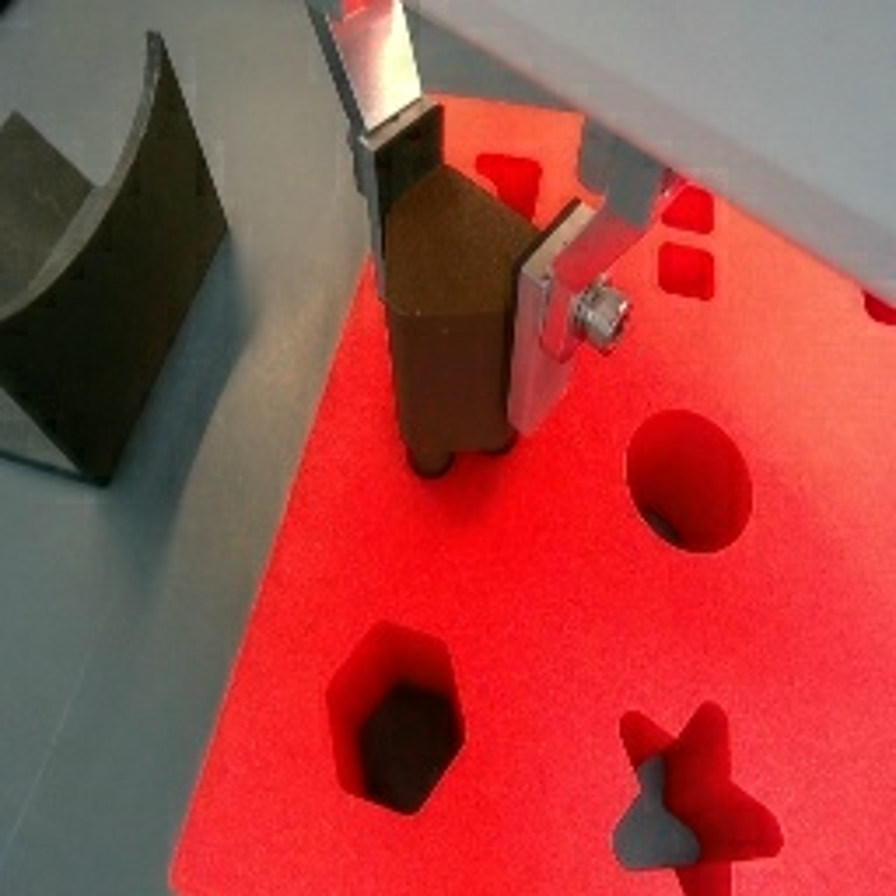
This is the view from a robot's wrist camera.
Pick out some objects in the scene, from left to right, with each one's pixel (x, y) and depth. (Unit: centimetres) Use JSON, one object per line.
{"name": "black curved plastic part", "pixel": [96, 285], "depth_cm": 20.3}
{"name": "red shape sorter board", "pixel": [705, 512], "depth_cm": 18.0}

